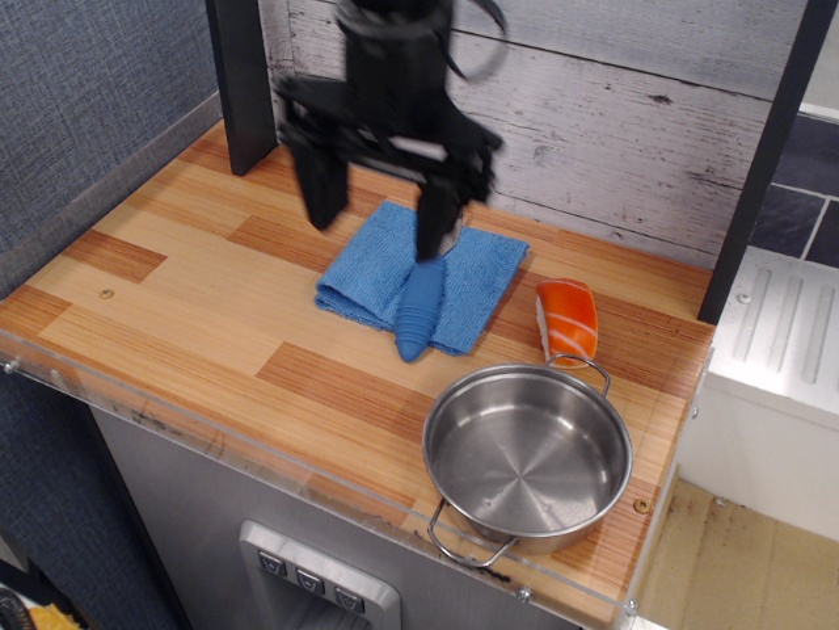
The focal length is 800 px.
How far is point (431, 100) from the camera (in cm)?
34.0
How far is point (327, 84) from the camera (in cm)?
34.7
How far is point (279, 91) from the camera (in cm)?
34.2
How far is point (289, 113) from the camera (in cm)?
35.2
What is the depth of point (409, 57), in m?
0.300
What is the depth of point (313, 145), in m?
0.345
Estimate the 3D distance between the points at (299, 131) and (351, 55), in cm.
5.0
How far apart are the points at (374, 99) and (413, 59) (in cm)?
2.4
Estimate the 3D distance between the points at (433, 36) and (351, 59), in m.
0.034
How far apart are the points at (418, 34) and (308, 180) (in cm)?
9.2
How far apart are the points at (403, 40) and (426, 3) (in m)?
0.019
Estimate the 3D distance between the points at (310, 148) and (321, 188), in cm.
2.1
